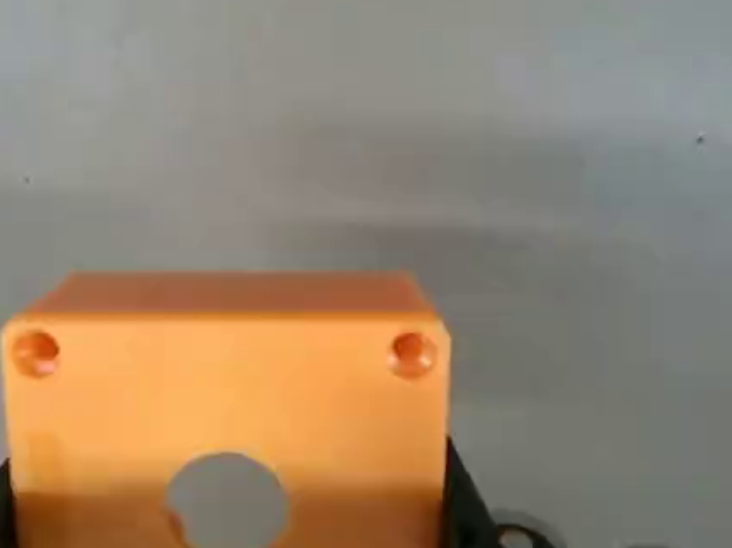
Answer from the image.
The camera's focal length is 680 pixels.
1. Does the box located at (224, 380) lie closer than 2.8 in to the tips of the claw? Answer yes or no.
yes
